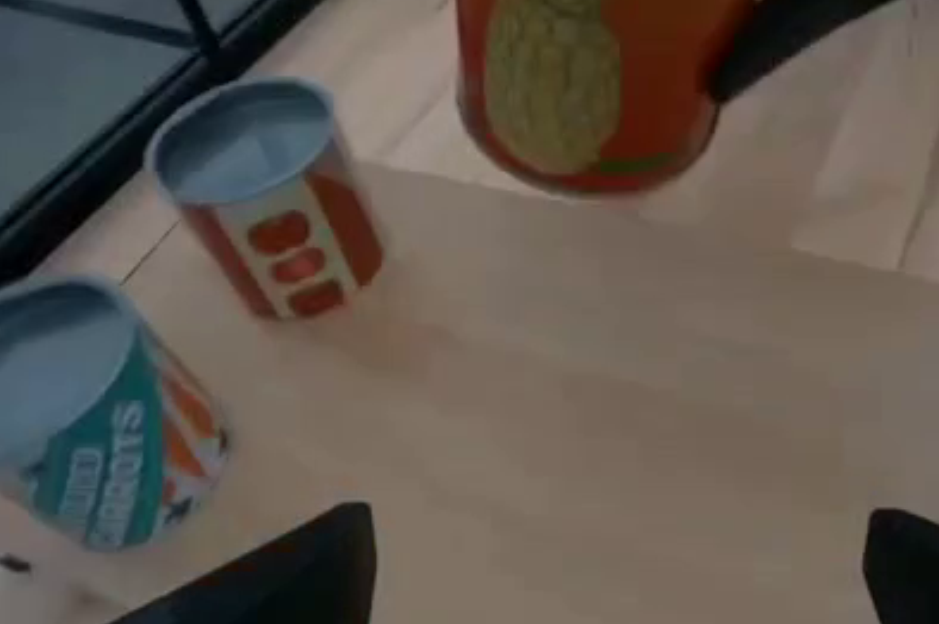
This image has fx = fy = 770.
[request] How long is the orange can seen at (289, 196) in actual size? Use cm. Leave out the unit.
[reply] 8.3
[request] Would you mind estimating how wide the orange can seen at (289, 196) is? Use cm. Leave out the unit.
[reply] 5.7
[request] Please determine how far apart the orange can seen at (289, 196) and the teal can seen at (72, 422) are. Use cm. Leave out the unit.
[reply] 9.4
